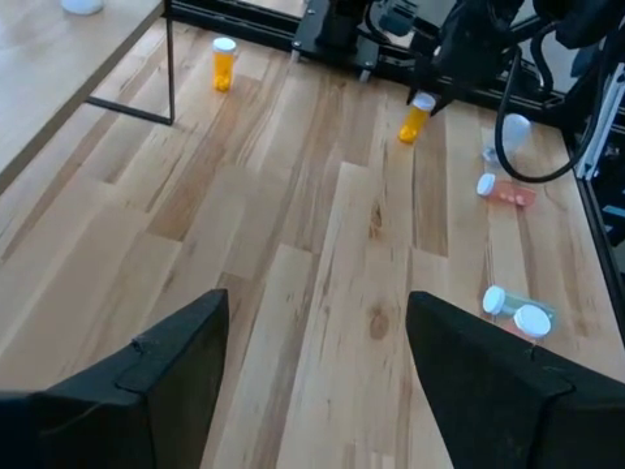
to line up with the white cap near (533, 321), should the gripper go left or right?

right

Moving forward 12 inches, would the gripper's fingertips stop short of the white cap near (533, 321)? Return a boolean.

false

